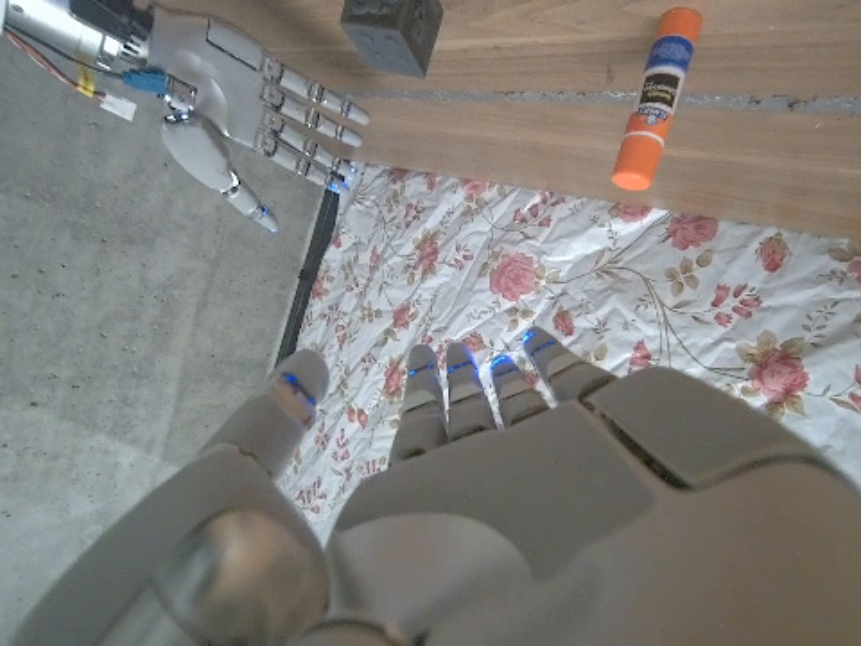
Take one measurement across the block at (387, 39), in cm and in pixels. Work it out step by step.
Actual size ≈ 7.0 cm
Edge pixels: (350, 39), (436, 39)
Apparent size = 436 - 350 = 86 px
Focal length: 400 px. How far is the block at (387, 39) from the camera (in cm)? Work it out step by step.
Depth = focal length · actual size / apparent size = 400 · 7.0 / 86 = 32.6 cm
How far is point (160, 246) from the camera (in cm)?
77.8
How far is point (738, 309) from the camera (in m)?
0.520
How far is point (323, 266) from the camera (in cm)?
95.8
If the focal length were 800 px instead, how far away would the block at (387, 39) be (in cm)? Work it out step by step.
Depth = focal length · actual size / apparent size = 800 · 7.0 / 86 = 65.1 cm
